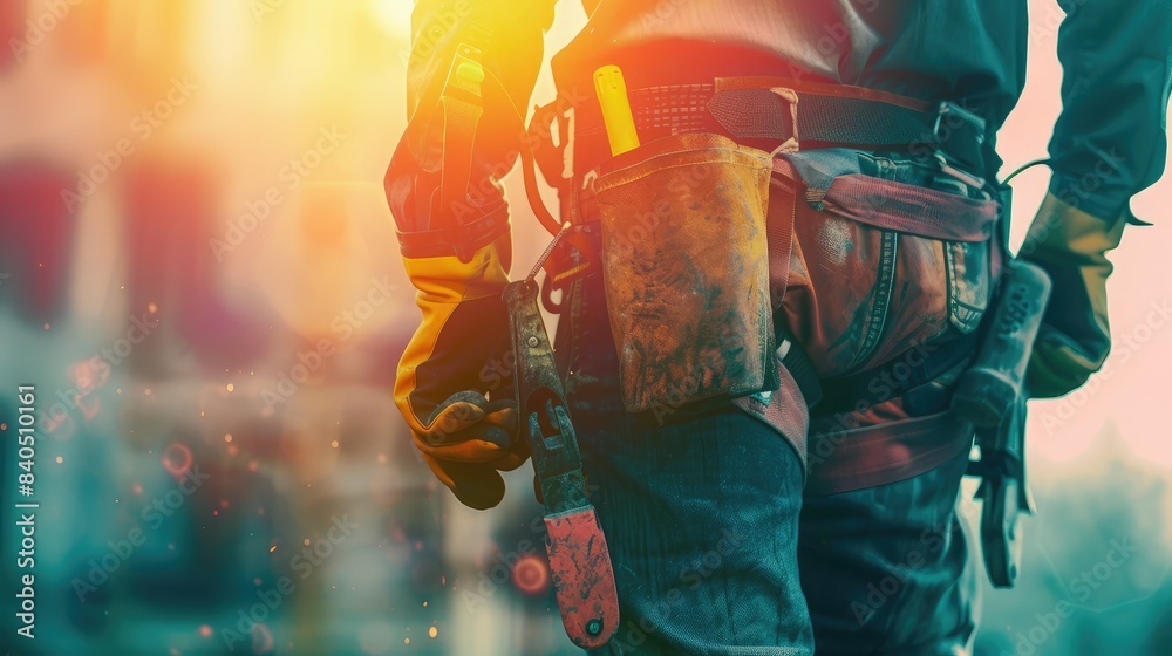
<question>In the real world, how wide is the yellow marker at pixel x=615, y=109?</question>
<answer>23 millimetres</answer>
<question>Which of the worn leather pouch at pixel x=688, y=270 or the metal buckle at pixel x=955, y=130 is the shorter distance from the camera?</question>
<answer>the worn leather pouch</answer>
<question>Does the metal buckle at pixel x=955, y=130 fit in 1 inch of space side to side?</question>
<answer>no</answer>
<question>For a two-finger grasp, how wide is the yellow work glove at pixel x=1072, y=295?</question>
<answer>96 millimetres</answer>
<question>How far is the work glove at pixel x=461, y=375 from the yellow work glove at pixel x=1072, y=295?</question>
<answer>616 millimetres</answer>
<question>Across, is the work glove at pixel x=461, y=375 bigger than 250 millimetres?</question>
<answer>no</answer>
